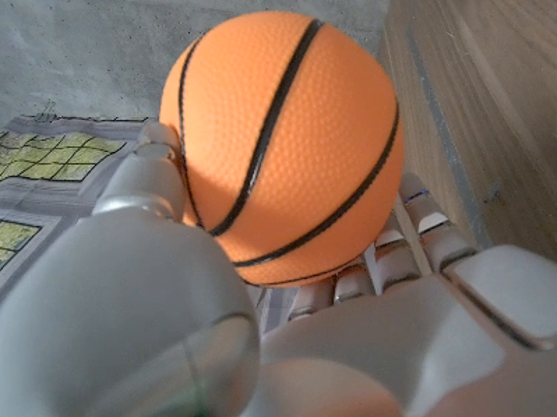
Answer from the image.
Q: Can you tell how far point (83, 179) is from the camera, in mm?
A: 685 mm.
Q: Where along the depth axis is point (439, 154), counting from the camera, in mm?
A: 365 mm.
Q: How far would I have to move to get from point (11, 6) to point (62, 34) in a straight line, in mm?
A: 113 mm.
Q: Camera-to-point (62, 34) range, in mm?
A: 901 mm.
